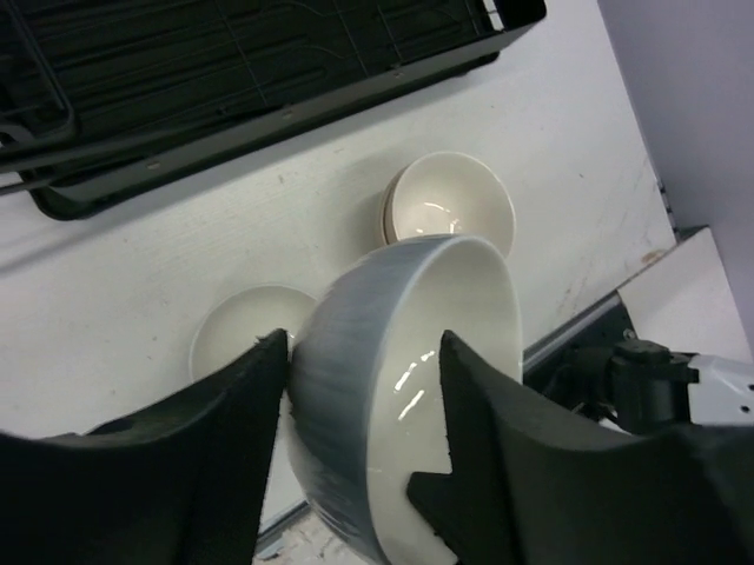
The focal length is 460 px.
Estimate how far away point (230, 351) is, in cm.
37.3
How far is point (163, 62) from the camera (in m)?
0.349
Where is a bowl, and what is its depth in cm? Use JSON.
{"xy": [365, 417], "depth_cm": 11.2}
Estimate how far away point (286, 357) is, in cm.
14.7
